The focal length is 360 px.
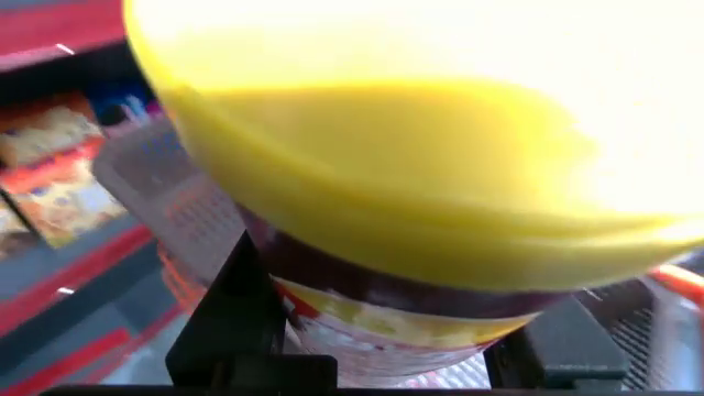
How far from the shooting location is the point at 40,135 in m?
0.517

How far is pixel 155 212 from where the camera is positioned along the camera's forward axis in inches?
12.81

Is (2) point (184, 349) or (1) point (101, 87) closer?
(2) point (184, 349)

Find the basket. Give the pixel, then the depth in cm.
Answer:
(165,204), 34.4 cm

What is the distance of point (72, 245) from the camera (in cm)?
55.2

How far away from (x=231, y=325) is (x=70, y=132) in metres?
0.613

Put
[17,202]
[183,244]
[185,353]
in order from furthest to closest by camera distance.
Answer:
[17,202] > [183,244] > [185,353]

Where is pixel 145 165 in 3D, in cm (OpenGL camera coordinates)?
(-18.5, 2.9, -33.1)

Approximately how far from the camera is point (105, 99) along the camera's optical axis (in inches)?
23.93

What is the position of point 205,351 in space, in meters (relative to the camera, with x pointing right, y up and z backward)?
(-0.028, -0.030, -0.071)

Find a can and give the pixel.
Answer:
[418,165]

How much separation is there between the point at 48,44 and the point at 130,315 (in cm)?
69.4

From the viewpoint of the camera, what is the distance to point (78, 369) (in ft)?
2.502

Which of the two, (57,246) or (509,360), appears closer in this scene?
(509,360)

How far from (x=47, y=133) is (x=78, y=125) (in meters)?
0.039

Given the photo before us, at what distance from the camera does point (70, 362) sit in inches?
29.96

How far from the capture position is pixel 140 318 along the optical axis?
84.0cm

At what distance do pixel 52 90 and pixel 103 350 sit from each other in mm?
557

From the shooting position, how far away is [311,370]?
67mm
